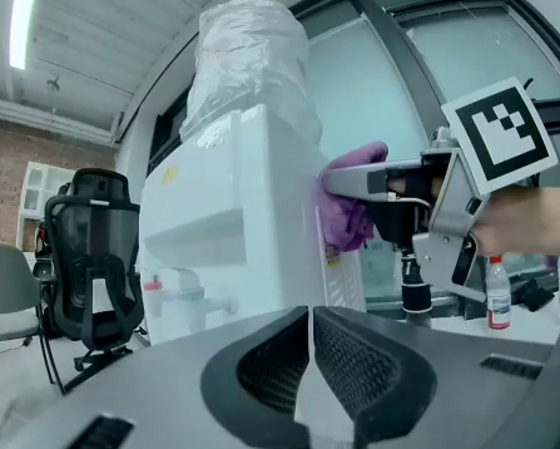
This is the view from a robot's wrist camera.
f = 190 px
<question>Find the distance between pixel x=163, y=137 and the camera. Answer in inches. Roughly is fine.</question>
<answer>85 inches</answer>
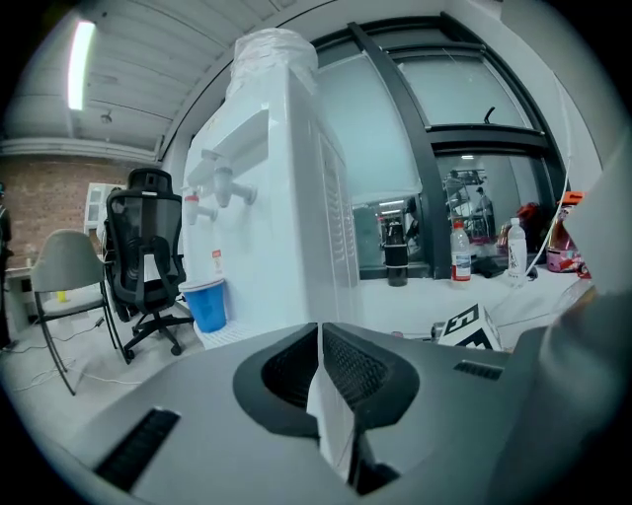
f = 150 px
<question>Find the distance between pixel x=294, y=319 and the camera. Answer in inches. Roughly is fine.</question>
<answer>5 inches</answer>
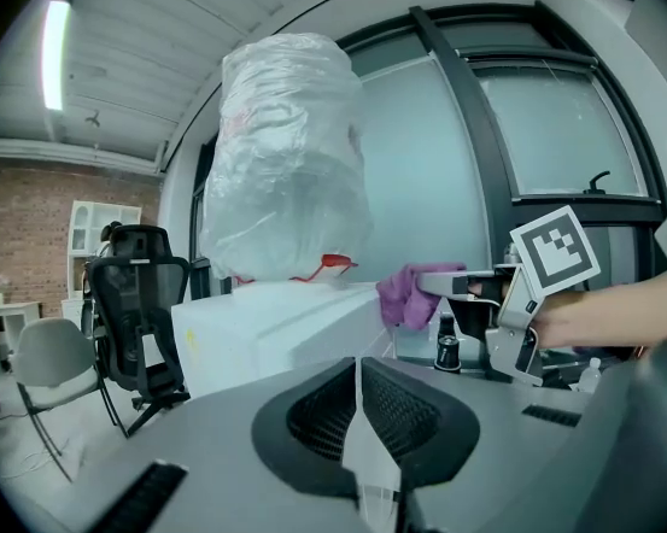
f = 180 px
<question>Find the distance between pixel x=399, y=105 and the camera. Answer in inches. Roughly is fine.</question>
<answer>27 inches</answer>
